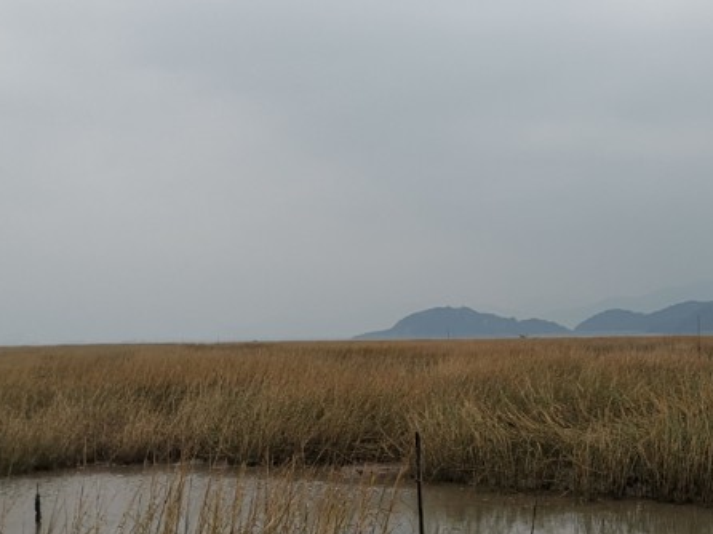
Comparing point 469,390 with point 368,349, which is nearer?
point 469,390

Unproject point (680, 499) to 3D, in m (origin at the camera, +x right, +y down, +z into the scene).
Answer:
(3.21, 2.33, 8.51)

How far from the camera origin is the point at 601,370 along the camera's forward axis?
610 inches

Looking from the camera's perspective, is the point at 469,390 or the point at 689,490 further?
the point at 469,390

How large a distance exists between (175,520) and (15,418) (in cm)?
995

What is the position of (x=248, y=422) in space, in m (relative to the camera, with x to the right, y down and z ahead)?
(-1.33, 2.03, 12.11)

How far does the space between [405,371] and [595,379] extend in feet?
17.8

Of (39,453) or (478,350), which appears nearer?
(39,453)

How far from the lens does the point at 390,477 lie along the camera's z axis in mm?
10952

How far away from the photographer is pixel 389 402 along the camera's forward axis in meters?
13.4

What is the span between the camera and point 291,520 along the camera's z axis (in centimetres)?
445

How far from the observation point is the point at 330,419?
12433 millimetres

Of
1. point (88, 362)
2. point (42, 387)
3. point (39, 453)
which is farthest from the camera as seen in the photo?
point (88, 362)

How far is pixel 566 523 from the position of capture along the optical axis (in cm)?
812

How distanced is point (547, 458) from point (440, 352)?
19015 mm

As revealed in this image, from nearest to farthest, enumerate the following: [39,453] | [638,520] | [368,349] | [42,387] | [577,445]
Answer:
1. [638,520]
2. [577,445]
3. [39,453]
4. [42,387]
5. [368,349]

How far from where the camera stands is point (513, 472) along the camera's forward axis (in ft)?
31.9

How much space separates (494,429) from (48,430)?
6.14 metres

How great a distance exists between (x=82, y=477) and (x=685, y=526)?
7.31 metres

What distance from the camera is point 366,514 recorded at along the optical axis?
188 inches

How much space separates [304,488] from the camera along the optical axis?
4.97 meters

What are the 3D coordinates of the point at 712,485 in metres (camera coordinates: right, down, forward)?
(3.49, 2.17, 8.37)

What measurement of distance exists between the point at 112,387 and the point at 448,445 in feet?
27.4
